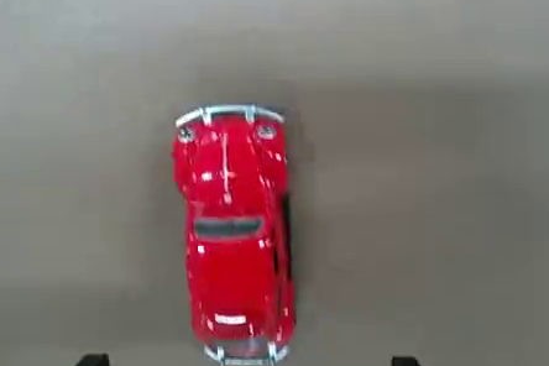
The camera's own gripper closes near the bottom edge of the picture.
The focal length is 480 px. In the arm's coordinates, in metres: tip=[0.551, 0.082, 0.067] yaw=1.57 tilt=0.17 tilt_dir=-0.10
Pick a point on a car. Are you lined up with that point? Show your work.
Car: at (231, 235)
Going straight down, the gripper lands at: (261, 308)
Error right in the picture ≈ -0.010 m
Error up in the picture ≈ 0.031 m
Picture right, in the arm's axes = (cos(yaw), sin(yaw)) = (cos(1.57), sin(1.57)) = (0.001, 1.000)
Picture up, in the arm's axes = (-sin(yaw), cos(yaw)) = (-1.000, 0.001)
Move = error right × picture right + error up × picture up = -0.010 × (0.001, 1.000) + 0.031 × (-1.000, 0.001) = (-0.031, -0.010) m
Goal = tip + move = (0.551, 0.082) + (-0.031, -0.010) = (0.520, 0.072) m
Length of the move = √((-0.031)² + (-0.010)²) = 0.033 m
Lined up (within 0.02 m)? 0.033 ≥ 0.02, so no
